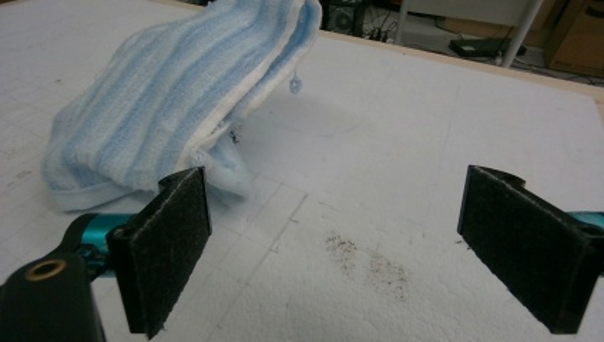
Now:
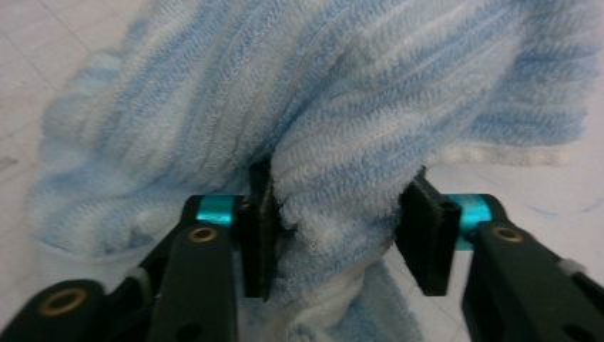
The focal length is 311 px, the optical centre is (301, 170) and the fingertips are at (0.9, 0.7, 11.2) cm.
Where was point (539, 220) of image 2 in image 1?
[322, 140]
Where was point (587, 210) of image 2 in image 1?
[348, 131]
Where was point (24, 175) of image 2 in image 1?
[36, 175]
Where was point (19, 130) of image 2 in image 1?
[29, 160]
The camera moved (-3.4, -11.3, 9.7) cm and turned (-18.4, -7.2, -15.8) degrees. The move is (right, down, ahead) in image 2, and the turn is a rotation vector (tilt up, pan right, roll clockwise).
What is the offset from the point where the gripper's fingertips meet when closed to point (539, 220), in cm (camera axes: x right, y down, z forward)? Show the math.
Same point in image 1: (322, 140)
Lens distortion: small
Without the rotation = (322, 140) rotated by (18.4, 7.2, 15.8) degrees = (388, 45)
Shift in y = 45 − 220 = -175 px
Pixels from centre = 45 − 170 = -125 px
Depth = (focal length × move down − pixels from centre × move ahead) / shift = (311 × (-11.3) − (-125) × 9.7) / (-175) = (-3514.3 − (-1212.5)) / (-175) = -2301.8 / (-175) = 13.2 cm
Right of the camera = (x − centre x) × depth / focal length = (539 − 301) × 13.2 / 311 = 10.1 cm
Down from the camera = (y − centre y) × depth / focal length = (220 − 170) × 13.2 / 311 = 2.1 cm
From the fingertips = (right, down, depth) − fingertips = (10.1, 2.1, 13.2) − (0.9, 0.7, 11.2) = (9.2, 1.4, 2.0) cm
Between the fingers? no
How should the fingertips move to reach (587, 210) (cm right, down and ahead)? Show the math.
Same point in image 1: (348, 131)
Lens distortion: small
Without the rotation = (348, 131) rotated by (18.4, 7.2, 15.8) degrees = (420, 42)
Shift in y = 42 − 210 = -168 px
Pixels from centre = 42 − 170 = -128 px
Depth = (focal length × move down − pixels from centre × move ahead) / shift = (311 × (-11.3) − (-128) × 9.7) / (-168) = (-3514.3 − (-1241.6)) / (-168) = -2272.7 / (-168) = 13.5 cm
Right of the camera ≈ 12.6 cm
Down from the camera ≈ 1.7 cm
From the fingertips = (right, down, depth) − fingertips = (12.6, 1.7, 13.5) − (0.9, 0.7, 11.2) = (11.7, 1.0, 2.3) cm
Between the fingers? no
